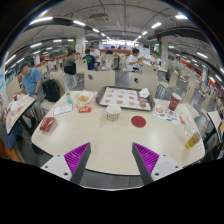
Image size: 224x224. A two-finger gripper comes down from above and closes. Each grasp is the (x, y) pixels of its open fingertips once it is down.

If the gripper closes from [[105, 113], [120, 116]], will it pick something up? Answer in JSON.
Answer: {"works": true}

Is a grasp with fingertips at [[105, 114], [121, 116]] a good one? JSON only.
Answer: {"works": true}

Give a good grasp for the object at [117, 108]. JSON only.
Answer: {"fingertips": [[105, 113], [121, 114]]}

